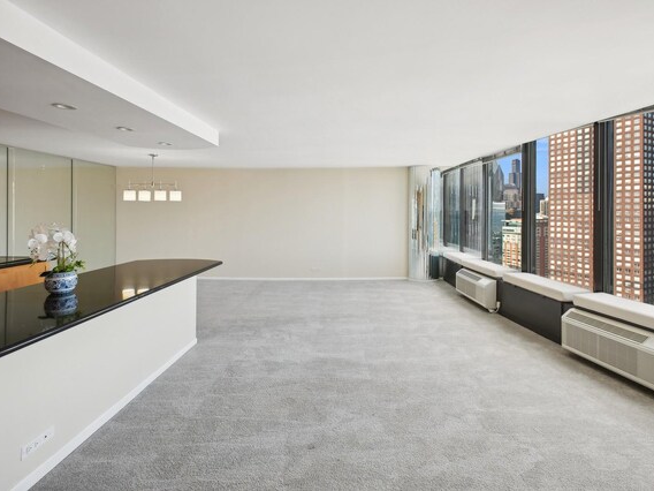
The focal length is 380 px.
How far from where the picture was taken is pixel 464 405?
288cm

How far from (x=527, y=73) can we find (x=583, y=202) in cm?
219

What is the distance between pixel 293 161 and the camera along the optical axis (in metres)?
7.87

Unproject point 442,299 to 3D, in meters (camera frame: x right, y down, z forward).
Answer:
(2.09, 0.97, 6.80)

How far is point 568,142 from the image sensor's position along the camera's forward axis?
184 inches

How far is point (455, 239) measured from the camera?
8877 millimetres

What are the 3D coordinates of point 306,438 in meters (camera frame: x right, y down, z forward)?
(-0.13, 1.24, 2.46)

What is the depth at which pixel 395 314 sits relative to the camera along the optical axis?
5749 millimetres

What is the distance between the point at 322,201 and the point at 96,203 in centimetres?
515

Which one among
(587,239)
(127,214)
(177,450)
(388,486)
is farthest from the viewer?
(127,214)

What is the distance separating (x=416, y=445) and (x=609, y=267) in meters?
3.18

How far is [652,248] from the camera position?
141 inches

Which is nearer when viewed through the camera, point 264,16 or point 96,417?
point 264,16

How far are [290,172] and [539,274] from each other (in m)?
5.84

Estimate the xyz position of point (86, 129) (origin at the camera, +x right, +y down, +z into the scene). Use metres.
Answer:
(-2.72, -1.32, 4.42)

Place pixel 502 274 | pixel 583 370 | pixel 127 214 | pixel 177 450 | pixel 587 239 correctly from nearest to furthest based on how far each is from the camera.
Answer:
pixel 177 450 < pixel 583 370 < pixel 587 239 < pixel 502 274 < pixel 127 214

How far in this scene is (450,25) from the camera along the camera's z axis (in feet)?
7.30

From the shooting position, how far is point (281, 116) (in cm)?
431

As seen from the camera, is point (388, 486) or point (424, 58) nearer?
point (388, 486)

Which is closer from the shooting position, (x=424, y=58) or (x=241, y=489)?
(x=241, y=489)

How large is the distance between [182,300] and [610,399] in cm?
405

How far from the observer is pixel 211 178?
9.20 metres

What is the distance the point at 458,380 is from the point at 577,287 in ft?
7.07
